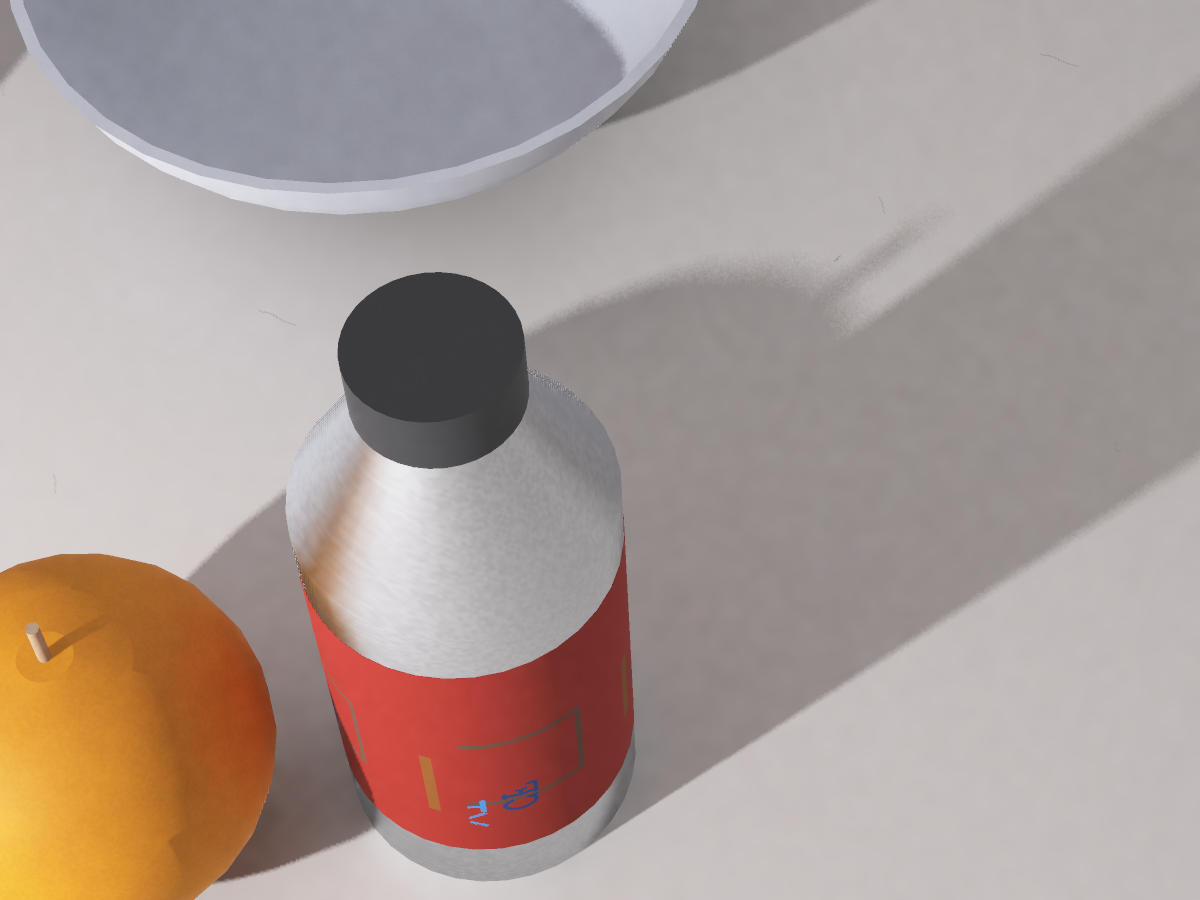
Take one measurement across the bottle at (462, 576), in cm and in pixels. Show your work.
True size ≈ 5.7 cm
Endpoints: (310, 615), (624, 536)
Apparent size = √((624 − 310)² + (615 − 536)²) = 324 px
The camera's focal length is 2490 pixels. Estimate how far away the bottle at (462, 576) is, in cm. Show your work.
Distance from the camera = focal length × true size ÷ apparent size = 2490 × 5.7 ÷ 324 = 43.8 cm
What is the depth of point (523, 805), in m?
0.47
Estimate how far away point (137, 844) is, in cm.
45.0
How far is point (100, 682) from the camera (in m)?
0.45
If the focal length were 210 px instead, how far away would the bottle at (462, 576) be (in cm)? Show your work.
Distance from the camera = focal length × true size ÷ apparent size = 210 × 5.7 ÷ 324 = 3.7 cm
